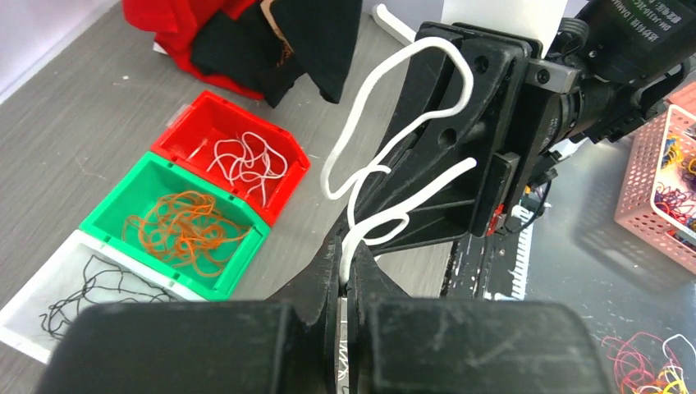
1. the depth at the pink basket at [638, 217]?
approximately 62.7 cm
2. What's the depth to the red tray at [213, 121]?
approximately 54.2 cm
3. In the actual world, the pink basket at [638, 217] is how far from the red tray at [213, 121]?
approximately 74.6 cm
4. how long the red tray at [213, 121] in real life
approximately 18.2 cm
